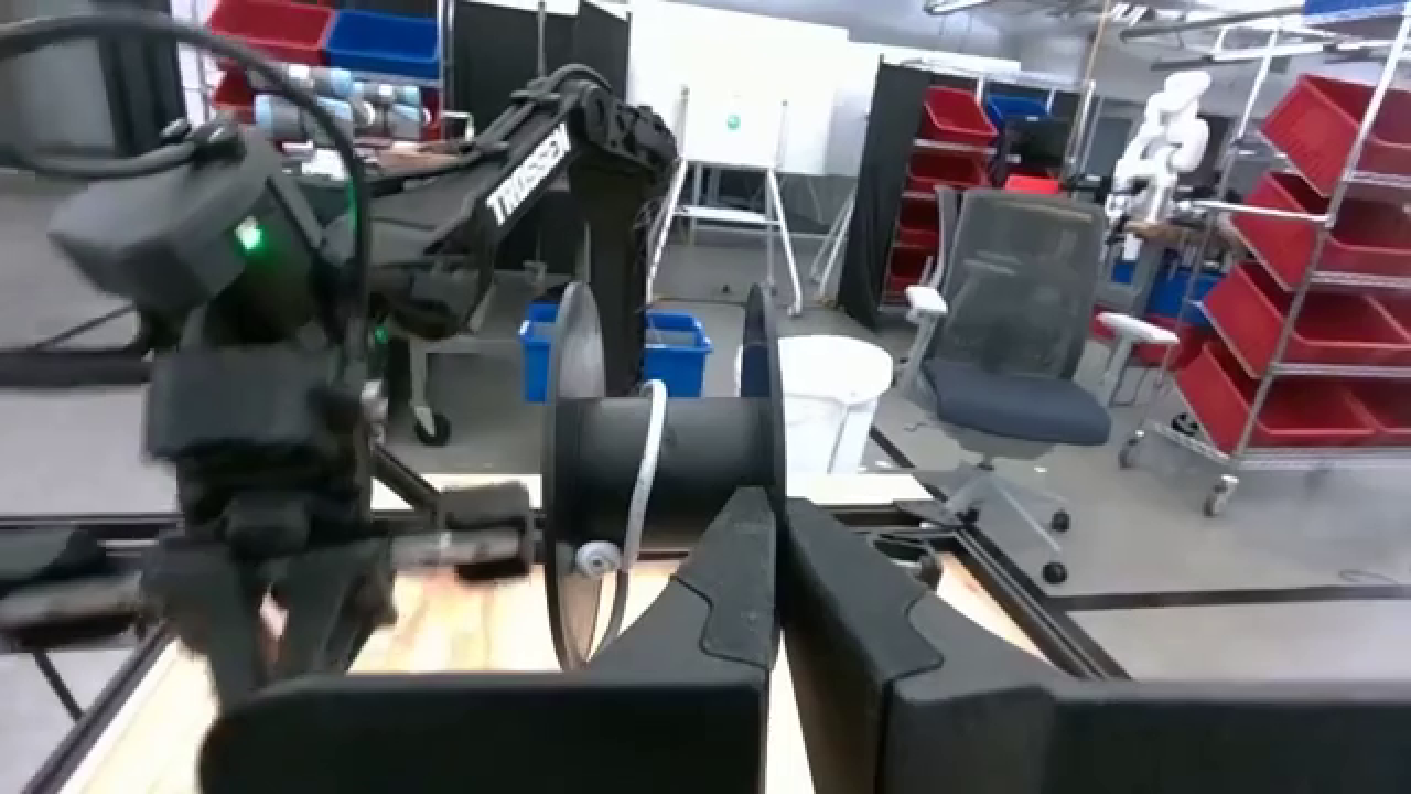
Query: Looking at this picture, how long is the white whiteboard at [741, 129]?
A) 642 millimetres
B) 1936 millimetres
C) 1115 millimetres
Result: A) 642 millimetres
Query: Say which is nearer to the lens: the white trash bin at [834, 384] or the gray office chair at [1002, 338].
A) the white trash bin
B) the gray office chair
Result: A) the white trash bin
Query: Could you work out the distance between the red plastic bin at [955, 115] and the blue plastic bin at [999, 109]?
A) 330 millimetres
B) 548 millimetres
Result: A) 330 millimetres
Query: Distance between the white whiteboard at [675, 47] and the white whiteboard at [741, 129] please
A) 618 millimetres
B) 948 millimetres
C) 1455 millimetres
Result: A) 618 millimetres
